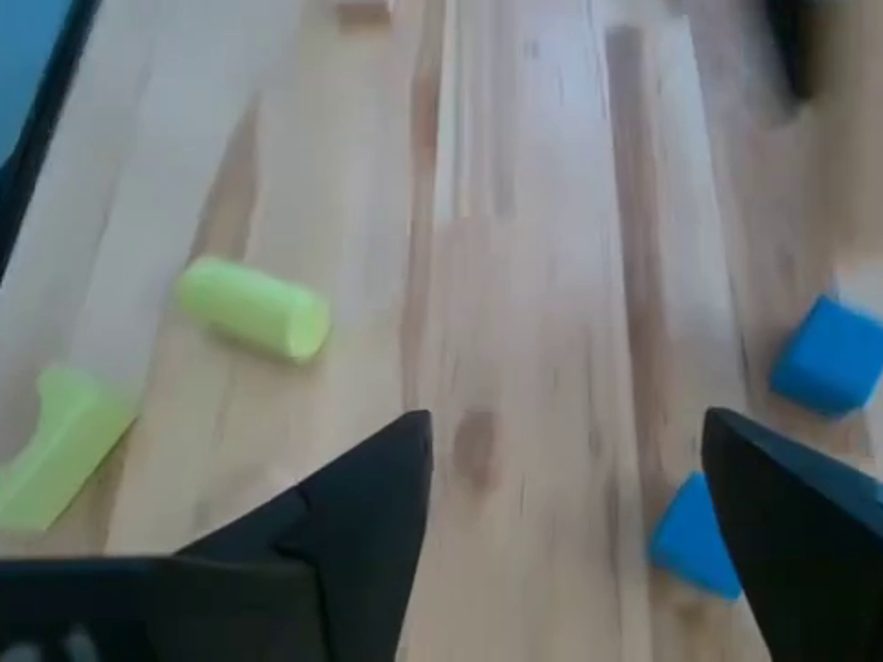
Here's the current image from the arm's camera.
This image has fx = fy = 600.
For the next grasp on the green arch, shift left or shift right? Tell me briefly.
Left!

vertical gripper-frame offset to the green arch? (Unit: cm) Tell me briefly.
6.9 centimetres down in the tool frame.

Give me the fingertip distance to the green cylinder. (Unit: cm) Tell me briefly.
About 18.7 centimetres.

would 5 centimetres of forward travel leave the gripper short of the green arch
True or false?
true

